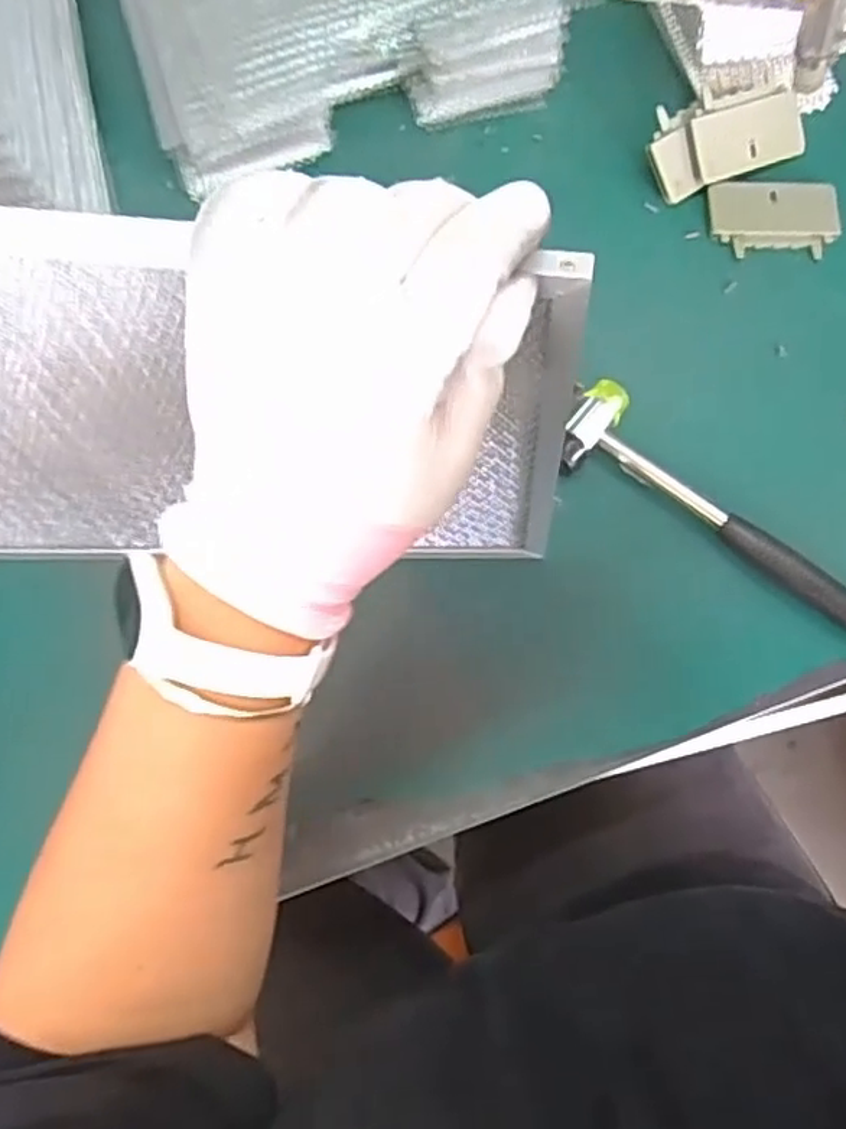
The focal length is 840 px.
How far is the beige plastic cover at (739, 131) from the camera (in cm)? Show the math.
Endpoints: (692, 151), (801, 117)
Actual size ≈ 7.7 cm
Size in the image = sqrt((801 - 692)^2 + (151 - 117)^2) = 114 px
Depth = focal length * actual size / size in the image = 840 * 7.7 / 114 = 56.7 cm
